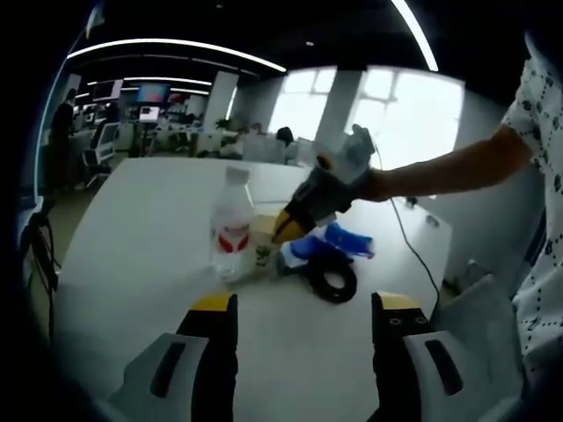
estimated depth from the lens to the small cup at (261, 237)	0.277 metres
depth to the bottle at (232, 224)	0.224 metres
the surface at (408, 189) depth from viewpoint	0.261 metres
